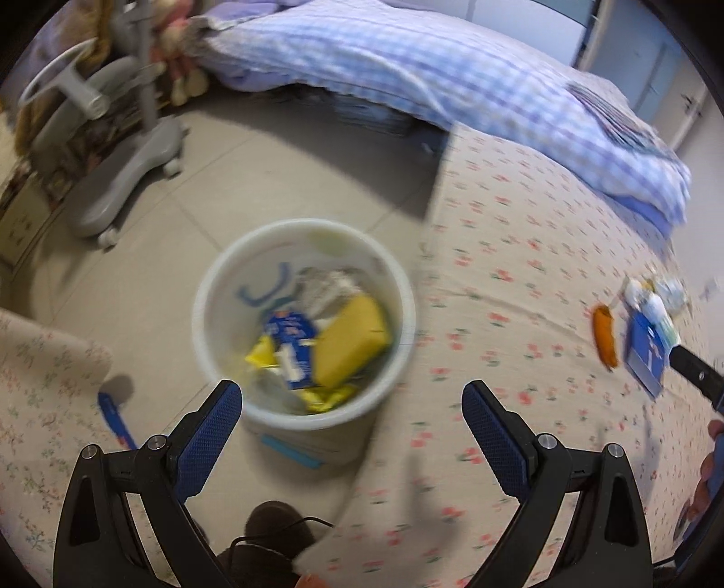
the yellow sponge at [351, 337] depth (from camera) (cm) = 25
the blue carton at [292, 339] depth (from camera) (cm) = 29
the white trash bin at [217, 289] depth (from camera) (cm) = 23
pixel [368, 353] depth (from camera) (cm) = 24
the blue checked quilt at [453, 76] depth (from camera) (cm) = 37
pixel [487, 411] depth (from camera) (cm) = 7
